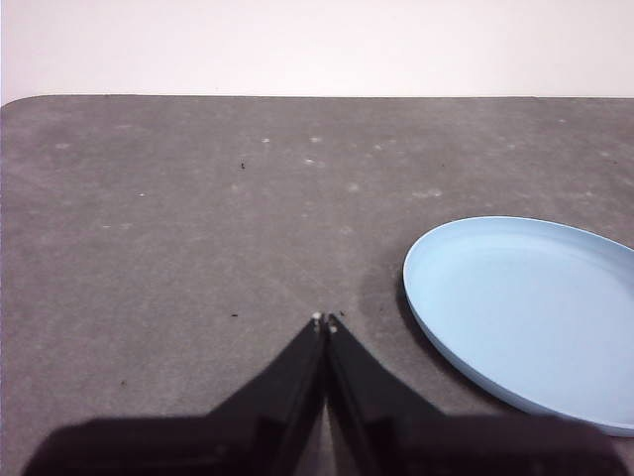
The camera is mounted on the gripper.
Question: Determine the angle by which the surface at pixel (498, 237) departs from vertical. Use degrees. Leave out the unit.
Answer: 48

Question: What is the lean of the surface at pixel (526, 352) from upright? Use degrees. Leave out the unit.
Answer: 89

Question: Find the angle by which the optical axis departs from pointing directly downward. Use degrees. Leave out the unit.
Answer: 57

